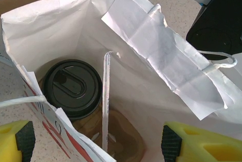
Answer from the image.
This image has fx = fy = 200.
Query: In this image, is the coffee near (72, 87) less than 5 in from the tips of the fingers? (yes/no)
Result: no
